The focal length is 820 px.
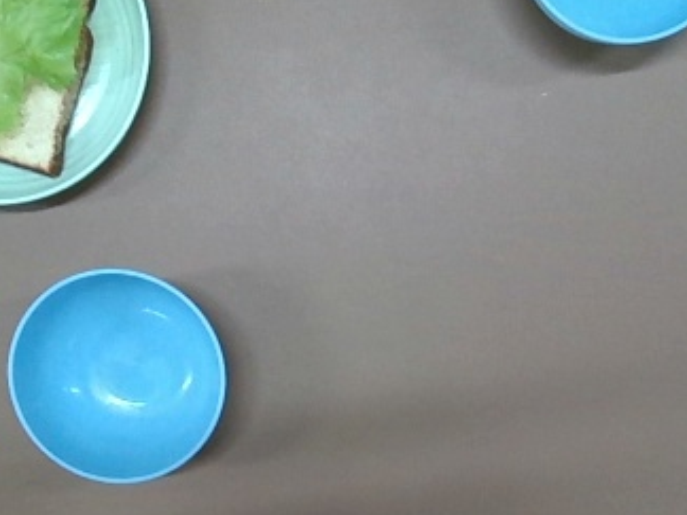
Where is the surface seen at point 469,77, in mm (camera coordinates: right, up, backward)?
(82, 116, -554)

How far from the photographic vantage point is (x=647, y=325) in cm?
55.6

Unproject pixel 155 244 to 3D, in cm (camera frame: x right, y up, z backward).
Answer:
(-12.6, 0.8, -55.6)

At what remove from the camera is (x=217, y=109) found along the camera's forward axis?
0.554 m

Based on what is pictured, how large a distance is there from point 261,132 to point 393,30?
0.107 metres

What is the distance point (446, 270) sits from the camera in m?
0.556

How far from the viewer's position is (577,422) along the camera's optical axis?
557mm

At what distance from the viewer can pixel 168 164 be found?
55.5 centimetres

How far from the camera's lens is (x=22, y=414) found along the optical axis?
1.651 ft

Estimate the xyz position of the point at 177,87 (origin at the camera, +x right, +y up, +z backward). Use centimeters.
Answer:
(-10.9, 10.9, -55.4)

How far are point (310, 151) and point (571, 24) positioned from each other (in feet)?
0.586

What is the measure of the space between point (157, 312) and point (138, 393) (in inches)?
2.26

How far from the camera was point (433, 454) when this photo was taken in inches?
21.93

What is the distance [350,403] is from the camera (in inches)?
21.92

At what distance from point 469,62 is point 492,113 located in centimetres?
3.6

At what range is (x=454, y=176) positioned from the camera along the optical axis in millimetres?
555

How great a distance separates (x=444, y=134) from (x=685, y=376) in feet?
0.765

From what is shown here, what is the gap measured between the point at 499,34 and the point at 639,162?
0.125m
